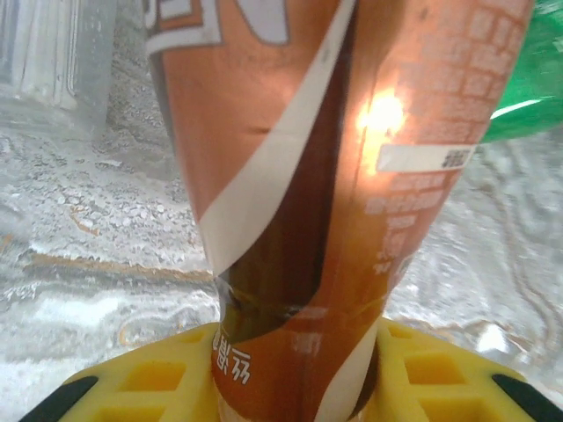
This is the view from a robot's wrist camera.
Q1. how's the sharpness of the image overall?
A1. a bit soft and blurry

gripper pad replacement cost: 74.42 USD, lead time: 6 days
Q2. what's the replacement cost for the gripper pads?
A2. 74.42 USD

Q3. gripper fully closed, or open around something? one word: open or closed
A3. open

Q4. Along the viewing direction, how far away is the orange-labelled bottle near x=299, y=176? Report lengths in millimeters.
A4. 44 millimeters

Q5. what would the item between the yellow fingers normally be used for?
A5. holding a drink

